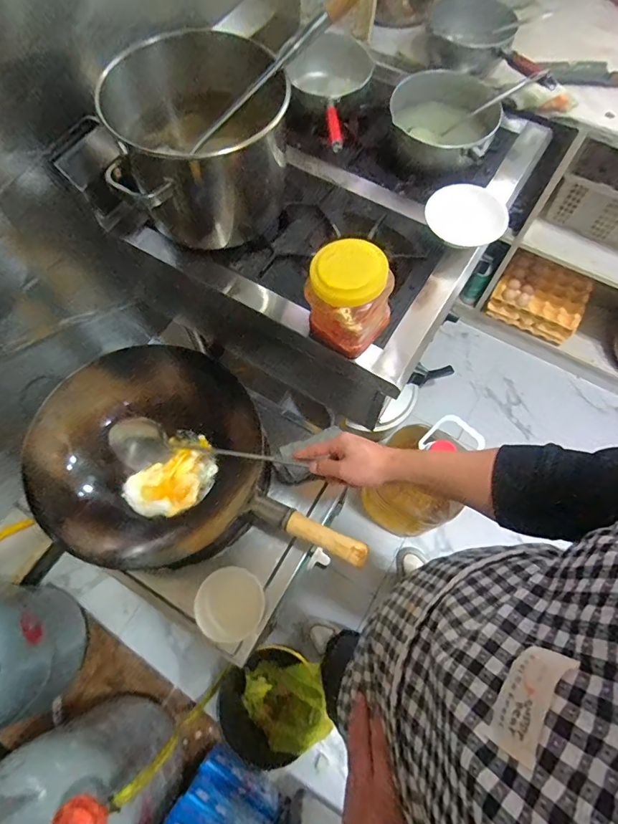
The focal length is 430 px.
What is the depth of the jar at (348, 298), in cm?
71.4
